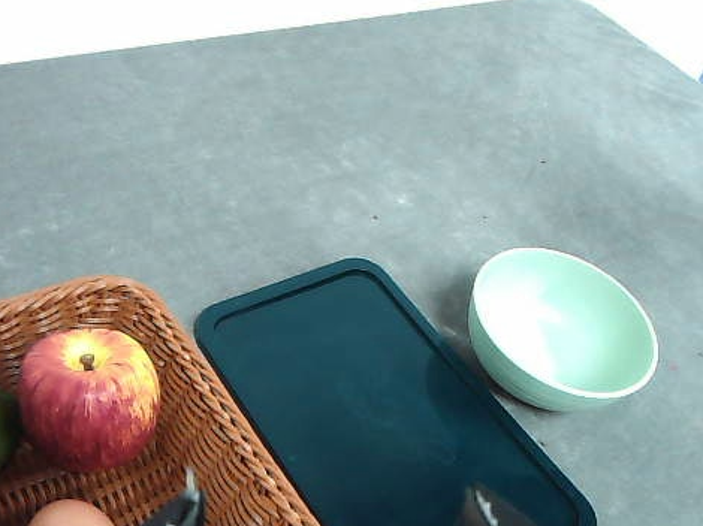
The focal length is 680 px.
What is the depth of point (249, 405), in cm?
44.3
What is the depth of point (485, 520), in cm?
11.2
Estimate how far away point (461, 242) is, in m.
0.61
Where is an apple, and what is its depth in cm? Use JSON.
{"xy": [87, 380], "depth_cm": 34.0}
